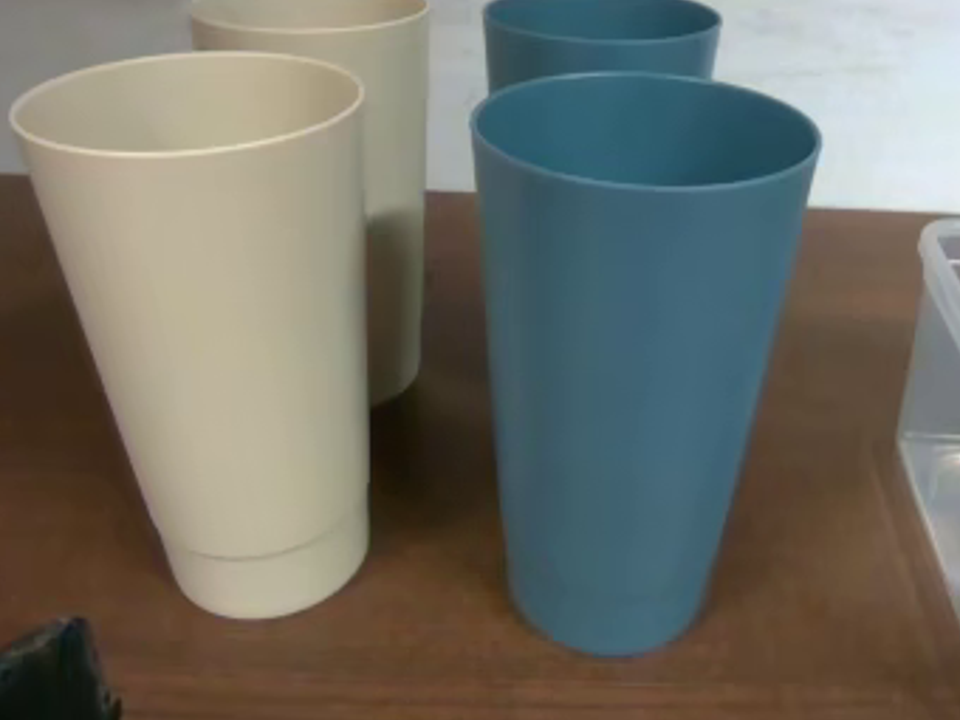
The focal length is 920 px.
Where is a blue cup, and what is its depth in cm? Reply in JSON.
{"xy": [645, 232], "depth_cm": 20.5}
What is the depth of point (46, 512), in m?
0.348
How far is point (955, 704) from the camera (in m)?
0.286
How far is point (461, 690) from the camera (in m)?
0.285
